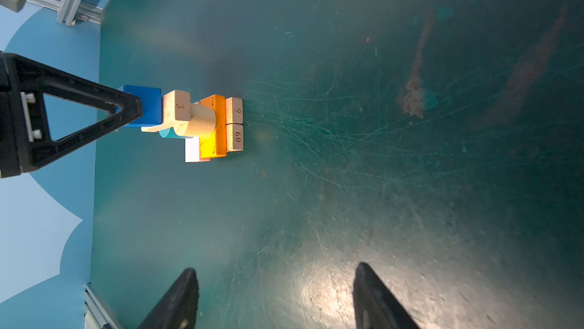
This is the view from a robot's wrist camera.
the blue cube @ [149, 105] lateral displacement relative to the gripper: 9.9 centimetres to the left
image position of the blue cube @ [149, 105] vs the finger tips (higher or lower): higher
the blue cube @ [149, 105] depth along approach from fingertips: 13.9 centimetres
